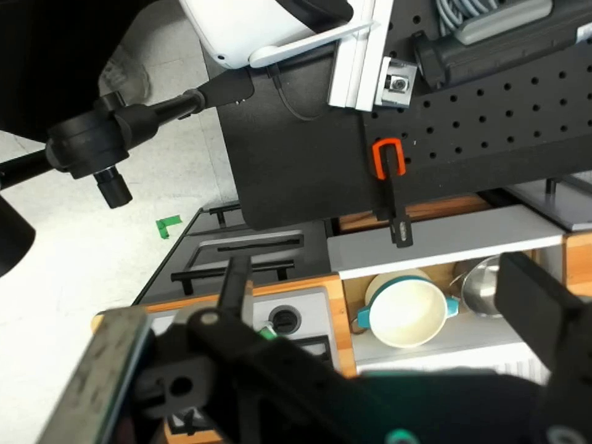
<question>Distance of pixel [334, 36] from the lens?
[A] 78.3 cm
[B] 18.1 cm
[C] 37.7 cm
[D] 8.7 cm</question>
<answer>C</answer>
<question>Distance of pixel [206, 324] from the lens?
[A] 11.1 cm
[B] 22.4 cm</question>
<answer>A</answer>
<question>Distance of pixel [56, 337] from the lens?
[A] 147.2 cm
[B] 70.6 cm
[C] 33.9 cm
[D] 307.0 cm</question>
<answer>A</answer>
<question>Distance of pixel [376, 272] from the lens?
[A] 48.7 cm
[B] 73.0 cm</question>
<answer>B</answer>
